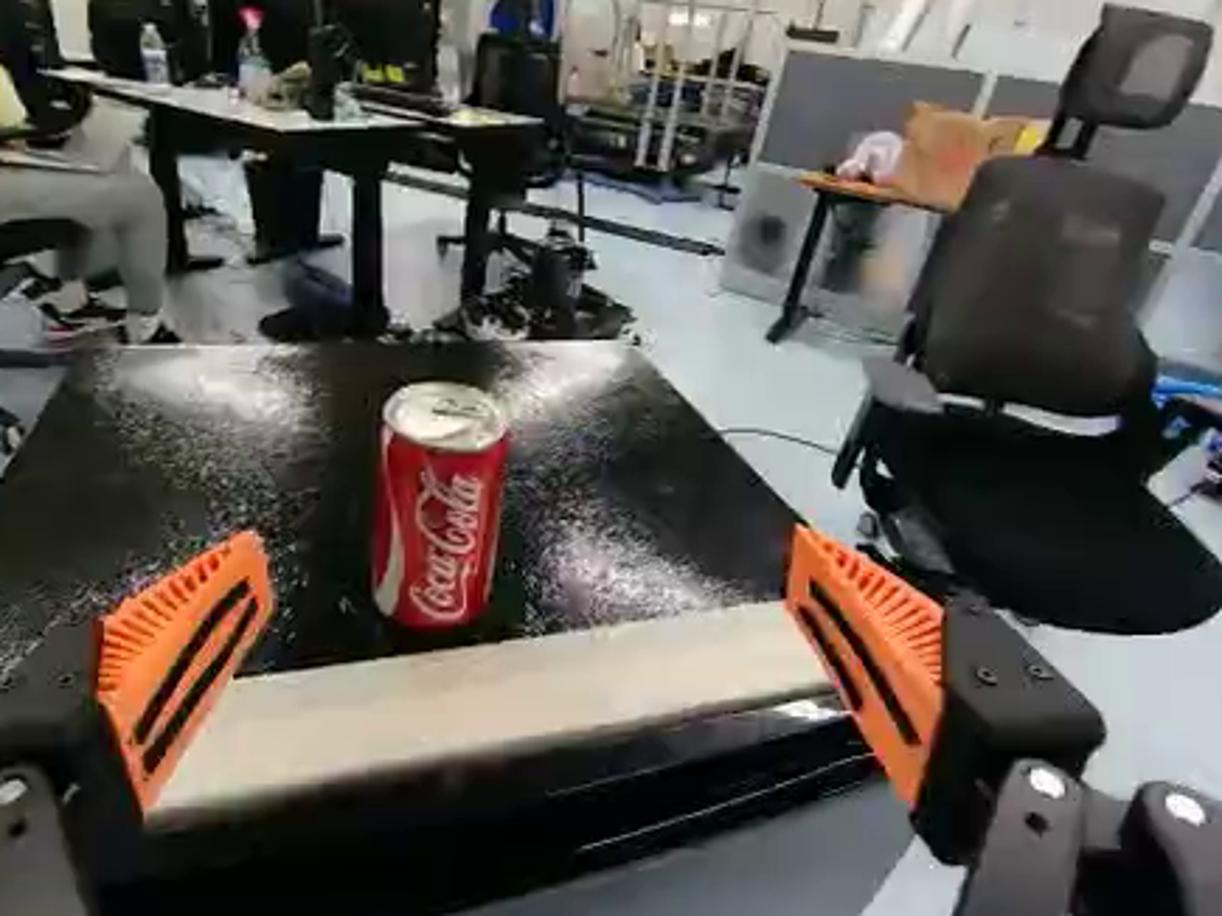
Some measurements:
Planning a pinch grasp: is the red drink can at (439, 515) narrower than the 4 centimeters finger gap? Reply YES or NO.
NO

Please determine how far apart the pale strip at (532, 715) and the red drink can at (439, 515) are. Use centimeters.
9 centimeters

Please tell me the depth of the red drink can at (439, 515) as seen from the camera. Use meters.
The red drink can at (439, 515) sits about 0.29 meters away.

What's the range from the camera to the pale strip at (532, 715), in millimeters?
Maybe 281 millimeters.

